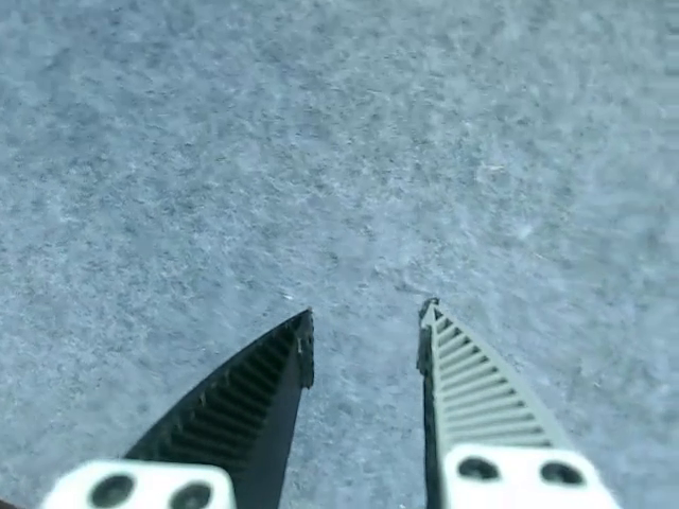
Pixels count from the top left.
Prompt: What distance separates the spot at pixel column 519, row 158 from the camera?
Response: 0.170 m.

Prompt: Can you tell me whether the spot at pixel column 89, row 320 or the spot at pixel column 518, row 151 is closer to the camera?
Response: The spot at pixel column 518, row 151.

Prompt: Find the depth of the spot at pixel column 157, row 389.
Response: 0.200 m.

Prompt: what's the real distance the spot at pixel column 89, row 320 to the spot at pixel column 268, row 245
Response: 0.082 m.

